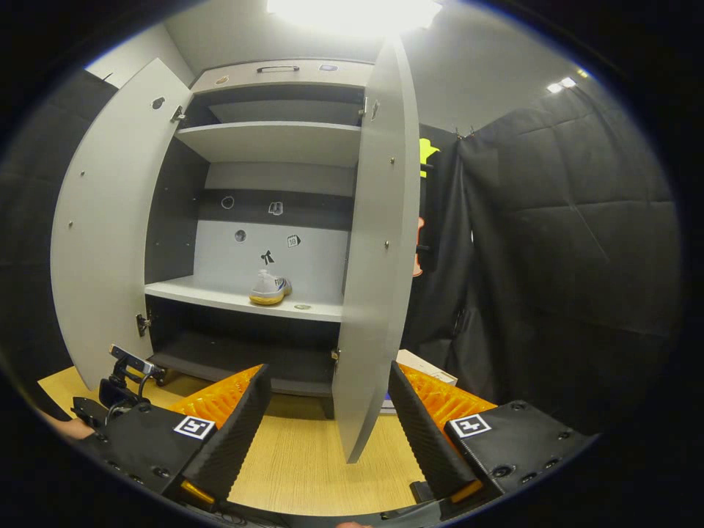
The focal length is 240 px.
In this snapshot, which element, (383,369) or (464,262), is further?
(464,262)

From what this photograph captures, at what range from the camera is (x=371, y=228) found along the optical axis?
30.5 cm

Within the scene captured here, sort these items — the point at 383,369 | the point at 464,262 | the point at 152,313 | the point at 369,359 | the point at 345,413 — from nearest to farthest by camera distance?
the point at 383,369
the point at 369,359
the point at 345,413
the point at 152,313
the point at 464,262

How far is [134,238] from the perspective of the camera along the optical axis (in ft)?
1.07

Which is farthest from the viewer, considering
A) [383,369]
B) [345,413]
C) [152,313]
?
[152,313]

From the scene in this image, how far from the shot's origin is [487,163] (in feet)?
2.92

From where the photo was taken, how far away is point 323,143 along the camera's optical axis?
0.51 meters

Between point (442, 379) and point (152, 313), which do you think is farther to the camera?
point (442, 379)

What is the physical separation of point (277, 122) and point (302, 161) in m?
0.23

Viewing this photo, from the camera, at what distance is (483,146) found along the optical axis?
0.91 m

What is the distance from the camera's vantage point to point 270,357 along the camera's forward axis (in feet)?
1.77

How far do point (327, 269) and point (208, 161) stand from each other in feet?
1.84

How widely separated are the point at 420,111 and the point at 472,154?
43.7cm

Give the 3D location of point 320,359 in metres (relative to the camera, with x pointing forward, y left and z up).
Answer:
(0.576, 0.081, -0.291)

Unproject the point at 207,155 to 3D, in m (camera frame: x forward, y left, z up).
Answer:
(0.528, 0.420, 0.375)

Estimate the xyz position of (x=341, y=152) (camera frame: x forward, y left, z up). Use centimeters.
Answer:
(55.9, 2.2, 33.5)

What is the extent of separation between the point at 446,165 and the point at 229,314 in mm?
1283

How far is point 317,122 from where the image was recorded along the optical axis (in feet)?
1.94

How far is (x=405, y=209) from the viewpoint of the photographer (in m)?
0.20

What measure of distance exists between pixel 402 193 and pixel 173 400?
664mm

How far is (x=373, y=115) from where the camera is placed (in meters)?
0.33

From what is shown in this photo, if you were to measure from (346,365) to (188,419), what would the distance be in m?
0.33

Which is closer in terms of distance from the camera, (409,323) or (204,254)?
(204,254)
